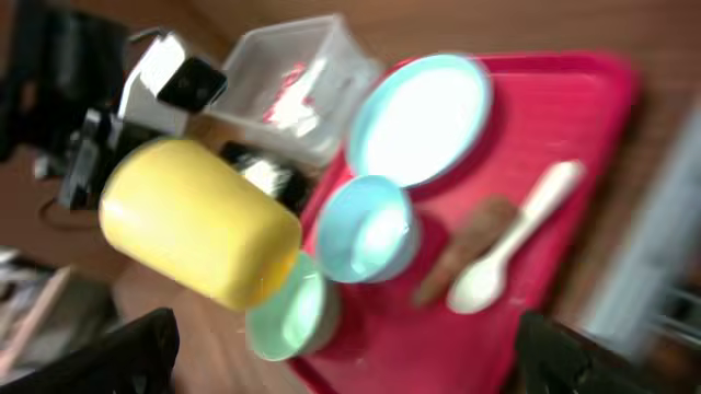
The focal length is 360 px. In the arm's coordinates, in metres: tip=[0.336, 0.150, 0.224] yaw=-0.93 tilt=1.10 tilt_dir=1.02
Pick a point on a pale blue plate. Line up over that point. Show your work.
Pale blue plate: pixel (420, 122)
Spot straight below the gripper: (536, 379)
Gap right in the image ~ -0.060 m
Gap up in the image ~ 0.281 m
Image right, in the arm's axes = (cos(yaw), sin(yaw)) = (cos(-0.93), sin(-0.93)) = (0.598, -0.802)
Image up, in the arm's axes = (-sin(yaw), cos(yaw)) = (0.802, 0.598)
Move = gap right * image right + gap up * image up = -0.060 * (0.598, -0.802) + 0.281 * (0.802, 0.598) = (0.189, 0.216) m
Target = tip + move = (0.336, 0.150) + (0.189, 0.216) = (0.525, 0.366) m
Distance to move = sqrt(0.189**2 + 0.216**2) = 0.287 m
Already lined up (within 0.02 m)? 0.287 >= 0.02, so no
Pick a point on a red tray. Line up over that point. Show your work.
Red tray: pixel (405, 350)
Spot straight below the gripper: (536, 379)
Gap right in the image ~ -0.105 m
Gap up in the image ~ 0.028 m
Image right, in the arm's axes = (cos(yaw), sin(yaw)) = (cos(-0.93), sin(-0.93)) = (0.598, -0.802)
Image up, in the arm's axes = (-sin(yaw), cos(yaw)) = (0.802, 0.598)
Move = gap right * image right + gap up * image up = -0.105 * (0.598, -0.802) + 0.028 * (0.802, 0.598) = (-0.040, 0.101) m
Target = tip + move = (0.336, 0.150) + (-0.040, 0.101) = (0.296, 0.251) m
Distance to move = sqrt((-0.040)**2 + 0.101**2) = 0.109 m
Already lined up (within 0.02 m)? 0.109 >= 0.02, so no
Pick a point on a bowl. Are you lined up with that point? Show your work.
Bowl: pixel (368, 226)
Spot straight below the gripper: (536, 379)
Gap right in the image ~ -0.141 m
Gap up in the image ~ 0.166 m
Image right, in the arm's axes = (cos(yaw), sin(yaw)) = (cos(-0.93), sin(-0.93)) = (0.598, -0.802)
Image up, in the arm's axes = (-sin(yaw), cos(yaw)) = (0.802, 0.598)
Move = gap right * image right + gap up * image up = -0.141 * (0.598, -0.802) + 0.166 * (0.802, 0.598) = (0.049, 0.212) m
Target = tip + move = (0.336, 0.150) + (0.049, 0.212) = (0.385, 0.362) m
Distance to move = sqrt(0.049**2 + 0.212**2) = 0.218 m
Lined up (within 0.02 m)? 0.218 >= 0.02, so no
